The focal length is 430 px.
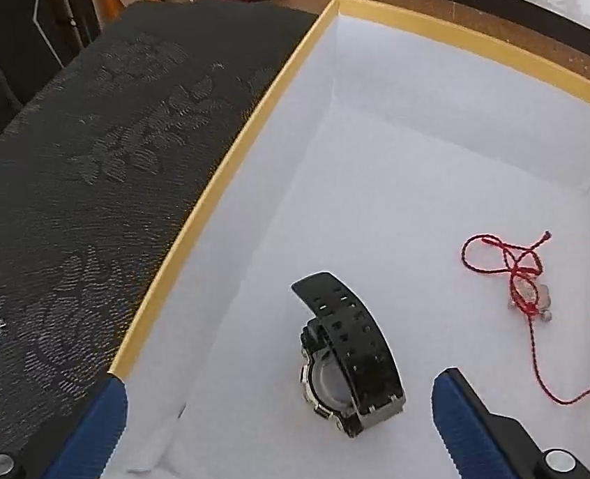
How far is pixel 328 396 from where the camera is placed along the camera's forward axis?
207 mm

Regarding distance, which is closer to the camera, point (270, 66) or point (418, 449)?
point (418, 449)

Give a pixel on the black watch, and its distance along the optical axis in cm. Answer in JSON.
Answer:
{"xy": [347, 359], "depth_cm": 17.9}

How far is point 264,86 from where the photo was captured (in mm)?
361

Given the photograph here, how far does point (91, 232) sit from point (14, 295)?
0.07 metres

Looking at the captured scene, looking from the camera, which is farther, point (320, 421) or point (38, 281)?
point (38, 281)

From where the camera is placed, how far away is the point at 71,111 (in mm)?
344

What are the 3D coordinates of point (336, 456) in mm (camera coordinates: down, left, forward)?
(117, -24, 210)

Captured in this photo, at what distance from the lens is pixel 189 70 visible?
0.37m

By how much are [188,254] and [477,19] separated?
4.931 feet

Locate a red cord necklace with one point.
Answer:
(518, 282)

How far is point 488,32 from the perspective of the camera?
121.7cm

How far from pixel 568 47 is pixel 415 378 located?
62.62 inches

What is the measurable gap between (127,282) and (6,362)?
0.337ft

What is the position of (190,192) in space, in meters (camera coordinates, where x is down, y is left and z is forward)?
(-0.034, 0.074, 0.300)

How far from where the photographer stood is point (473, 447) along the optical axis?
82 millimetres

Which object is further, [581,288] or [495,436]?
[581,288]

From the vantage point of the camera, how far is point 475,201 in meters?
0.30

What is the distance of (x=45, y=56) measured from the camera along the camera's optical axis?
2.681 ft
